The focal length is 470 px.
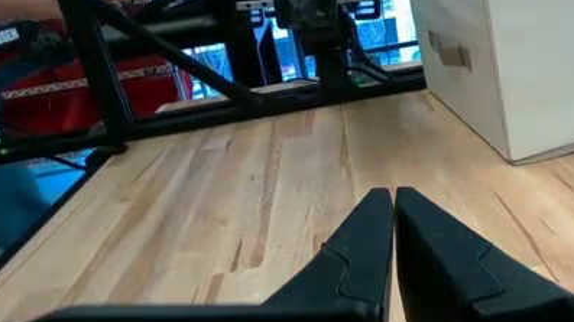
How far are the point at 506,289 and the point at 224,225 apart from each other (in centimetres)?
44.1

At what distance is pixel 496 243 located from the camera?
36.1cm

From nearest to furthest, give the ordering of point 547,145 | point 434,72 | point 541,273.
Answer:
point 541,273
point 547,145
point 434,72

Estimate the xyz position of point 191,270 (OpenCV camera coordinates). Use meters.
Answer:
(-0.081, 0.095, 0.432)

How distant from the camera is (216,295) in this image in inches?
15.47

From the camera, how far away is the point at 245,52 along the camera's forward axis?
3.638 feet

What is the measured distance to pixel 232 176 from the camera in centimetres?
59.1

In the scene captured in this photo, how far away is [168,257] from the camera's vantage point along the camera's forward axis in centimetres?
45.8

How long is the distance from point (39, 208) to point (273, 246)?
0.385 meters

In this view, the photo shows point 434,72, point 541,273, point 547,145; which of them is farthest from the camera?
point 434,72

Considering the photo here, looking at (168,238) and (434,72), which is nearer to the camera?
(168,238)

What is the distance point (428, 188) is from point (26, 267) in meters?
0.404

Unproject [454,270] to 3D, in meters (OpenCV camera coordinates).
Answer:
(0.024, 0.016, 0.065)

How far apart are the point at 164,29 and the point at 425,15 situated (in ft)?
2.378

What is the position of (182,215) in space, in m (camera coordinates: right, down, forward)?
(-0.109, 0.058, 0.529)

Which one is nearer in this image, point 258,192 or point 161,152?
point 258,192

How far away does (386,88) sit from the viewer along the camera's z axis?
74.3 centimetres

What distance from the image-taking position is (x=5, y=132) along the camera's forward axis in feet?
2.844

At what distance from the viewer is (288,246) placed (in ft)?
1.412

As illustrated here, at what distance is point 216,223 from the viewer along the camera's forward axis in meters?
0.496

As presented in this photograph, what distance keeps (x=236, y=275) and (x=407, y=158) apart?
236 millimetres

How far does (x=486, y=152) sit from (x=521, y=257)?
185 mm

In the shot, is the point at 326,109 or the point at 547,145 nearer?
the point at 547,145
